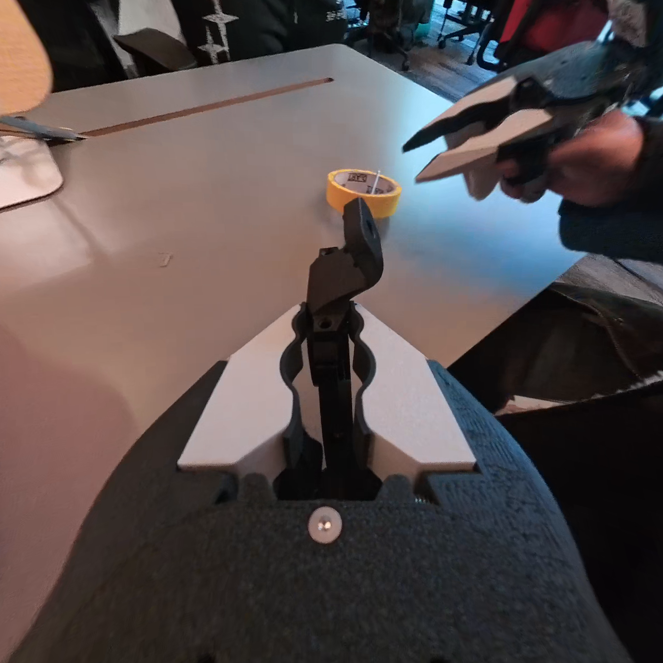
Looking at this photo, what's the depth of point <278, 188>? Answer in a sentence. The depth is 39.4 centimeters.
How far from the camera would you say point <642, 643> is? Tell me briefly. Close to 14.4 centimeters.
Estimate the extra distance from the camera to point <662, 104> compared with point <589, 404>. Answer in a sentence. Point <662, 104> is farther by 139.9 centimeters.
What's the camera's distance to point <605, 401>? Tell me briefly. Roughly 21.5 centimeters from the viewpoint.
